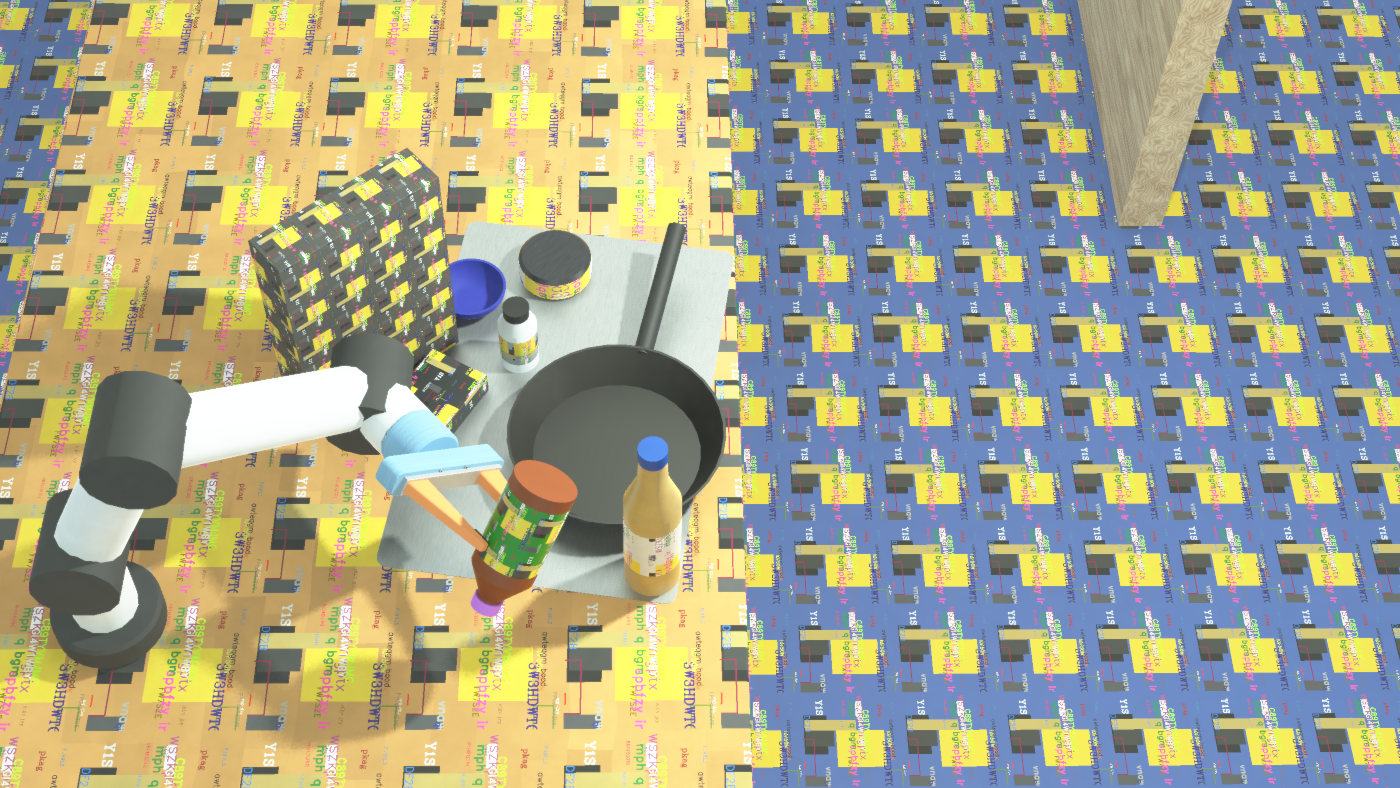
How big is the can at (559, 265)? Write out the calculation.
Real size ≈ 8.4 cm
Edges: (519, 265), (591, 265)
Size in pixels = 591 − 519 = 72 px
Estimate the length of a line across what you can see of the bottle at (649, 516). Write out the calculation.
Real size ≈ 5.8 cm
Edges: (623, 516), (681, 516)
Size in pixels = 681 − 623 = 58 px
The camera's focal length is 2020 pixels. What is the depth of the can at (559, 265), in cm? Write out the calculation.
Distance = focal length × real size / size in pixels = 2020 × 8.4 / 72 = 235.7 cm
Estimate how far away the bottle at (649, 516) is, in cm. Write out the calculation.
Distance = focal length × real size / size in pixels = 2020 × 5.8 / 58 = 202.0 cm
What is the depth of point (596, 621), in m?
2.119
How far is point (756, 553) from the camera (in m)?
3.269
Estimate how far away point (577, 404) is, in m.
2.278
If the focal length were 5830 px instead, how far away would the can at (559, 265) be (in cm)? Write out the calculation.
Distance = focal length × real size / size in pixels = 5830 × 8.4 / 72 = 680.2 cm
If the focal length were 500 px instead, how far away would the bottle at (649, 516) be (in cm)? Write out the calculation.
Distance = focal length × real size / size in pixels = 500 × 5.8 / 58 = 50.0 cm
